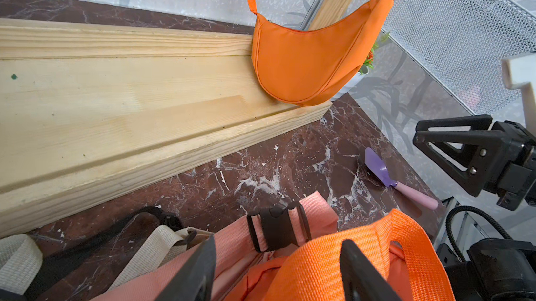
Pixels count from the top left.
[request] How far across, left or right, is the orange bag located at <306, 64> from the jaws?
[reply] 5.7 cm to the right
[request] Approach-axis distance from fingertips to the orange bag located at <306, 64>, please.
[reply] 37.5 cm
